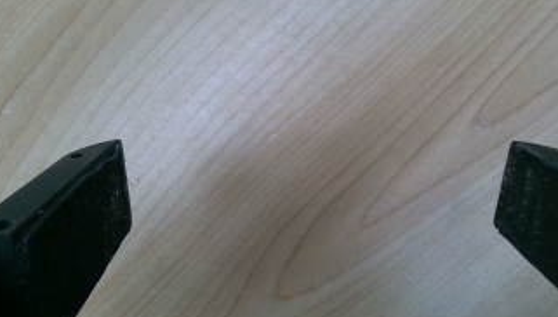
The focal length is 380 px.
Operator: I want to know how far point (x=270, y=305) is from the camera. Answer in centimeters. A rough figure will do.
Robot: ~14 centimeters
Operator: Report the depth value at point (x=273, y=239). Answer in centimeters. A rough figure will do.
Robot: ~13 centimeters
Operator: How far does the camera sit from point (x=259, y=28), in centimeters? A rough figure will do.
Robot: ~13 centimeters
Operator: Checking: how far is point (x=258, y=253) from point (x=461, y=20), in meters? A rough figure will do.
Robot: ~0.11 meters
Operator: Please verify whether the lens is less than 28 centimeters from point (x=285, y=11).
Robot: Yes
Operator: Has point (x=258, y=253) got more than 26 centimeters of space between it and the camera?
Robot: No
